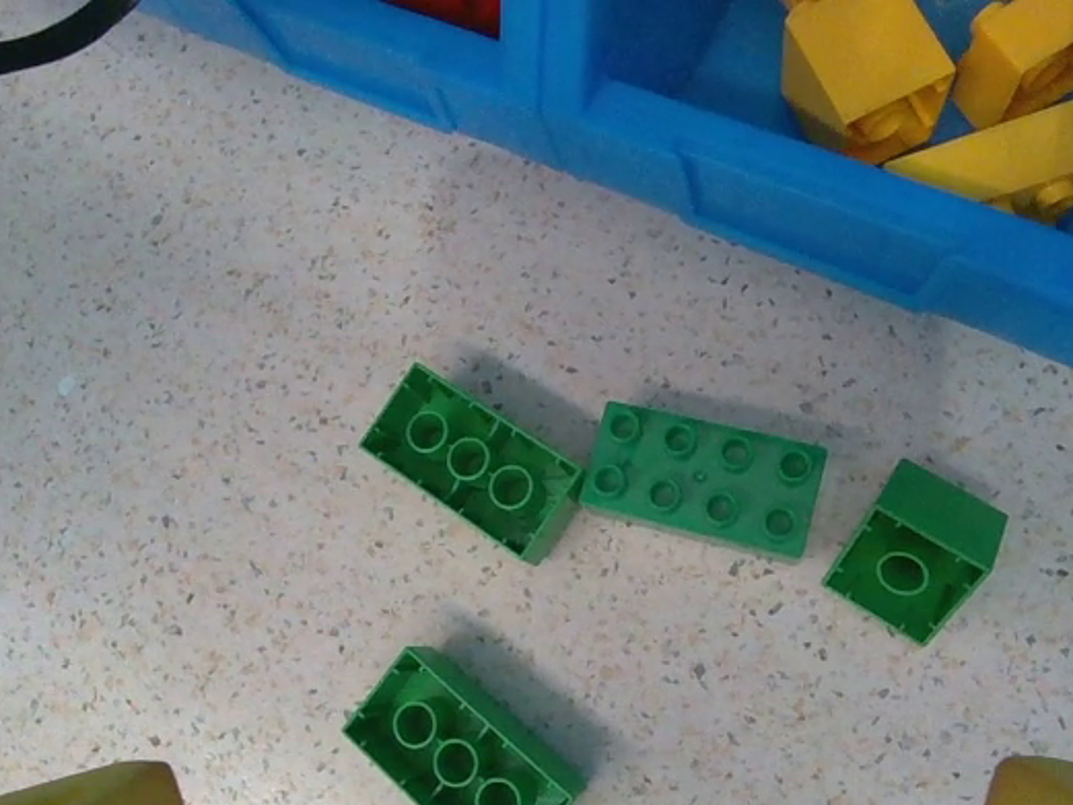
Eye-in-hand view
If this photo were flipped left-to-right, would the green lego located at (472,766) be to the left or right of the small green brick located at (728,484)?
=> right
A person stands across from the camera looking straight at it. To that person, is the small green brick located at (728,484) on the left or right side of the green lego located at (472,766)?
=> left
